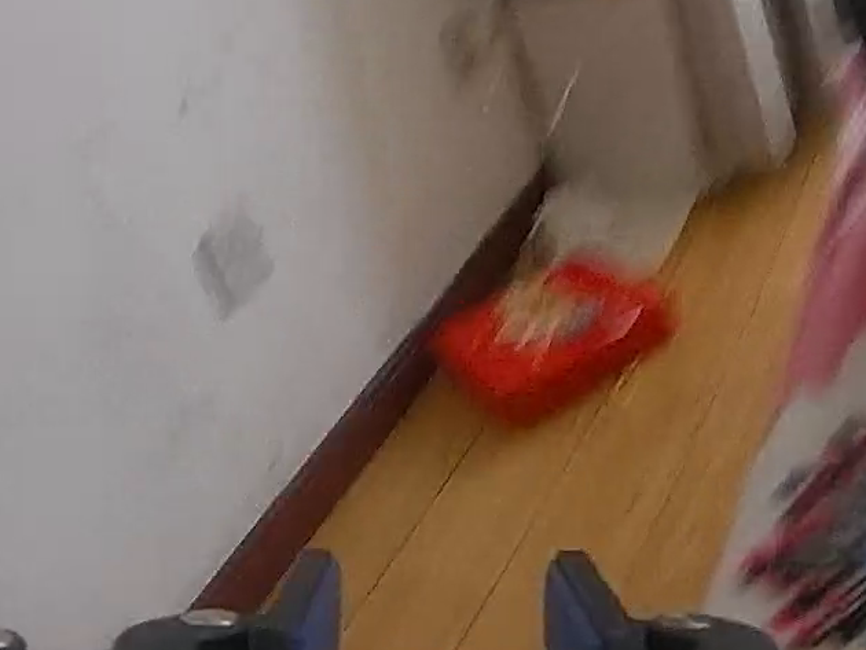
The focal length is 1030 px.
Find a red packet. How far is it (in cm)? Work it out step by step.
Position in the image: (527, 352)
Opposite edges: (461, 386), (653, 285)
Size in pixels = sqrt((653 - 461)^2 + (386 - 285)^2) = 217 px
Real size ≈ 28.9 cm
Distance from the camera = focal length * real size / size in pixels = 1030 * 28.9 / 217 = 137.2 cm
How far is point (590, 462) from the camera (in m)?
1.220
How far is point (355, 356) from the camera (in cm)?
131.3
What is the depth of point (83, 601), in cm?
101.1
